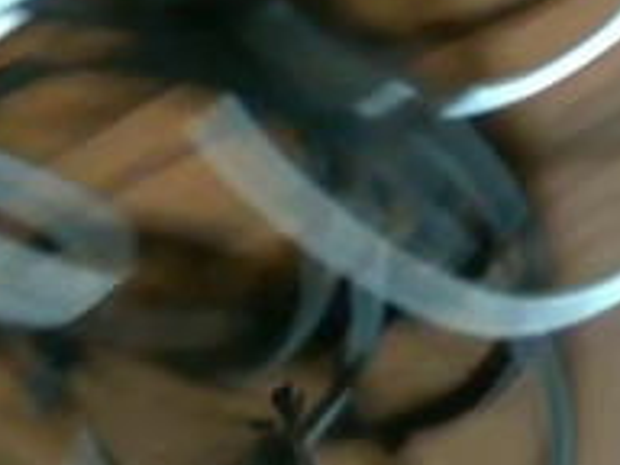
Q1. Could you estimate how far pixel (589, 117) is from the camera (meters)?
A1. 0.156 m.

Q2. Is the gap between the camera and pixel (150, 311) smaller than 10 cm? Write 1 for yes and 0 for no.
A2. 0

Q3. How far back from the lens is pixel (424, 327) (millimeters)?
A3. 205 mm.

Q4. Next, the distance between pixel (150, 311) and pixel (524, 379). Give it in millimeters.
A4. 92 mm.

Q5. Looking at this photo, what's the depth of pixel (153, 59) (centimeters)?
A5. 19.9 cm.

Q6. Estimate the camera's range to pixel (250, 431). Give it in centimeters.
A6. 25.9 cm.

